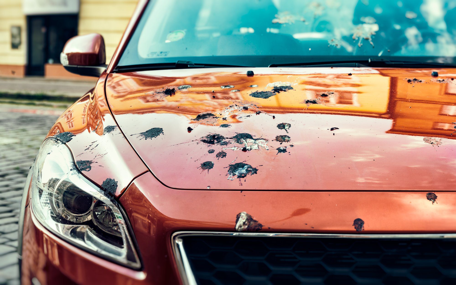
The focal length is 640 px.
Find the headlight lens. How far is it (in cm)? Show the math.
Pixel: (78, 207)
Endpoints: (37, 156), (134, 268)
Size in the image = √((134 - 37)² + (268 - 156)²) = 148 px
Physical size ≈ 46.6 cm
Depth = focal length × physical size / size in the image = 640 × 46.6 / 148 = 201.5 cm
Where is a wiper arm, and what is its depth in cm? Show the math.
Pixel: (171, 65)
Endpoints: (115, 68), (244, 67)
Size in the image = √((244 - 115)² + (68 - 67)²) = 129 px
Physical size ≈ 56.9 cm
Depth = focal length × physical size / size in the image = 640 × 56.9 / 129 = 282.3 cm
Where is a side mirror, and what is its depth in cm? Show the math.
Pixel: (84, 55)
Endpoints: (60, 57), (105, 53)
Size in the image = √((105 - 60)² + (57 - 53)²) = 45 px
Physical size ≈ 21.9 cm
Depth = focal length × physical size / size in the image = 640 × 21.9 / 45 = 311.5 cm
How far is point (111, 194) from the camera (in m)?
1.971
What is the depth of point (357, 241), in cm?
184.2
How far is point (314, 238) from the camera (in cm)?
184.3
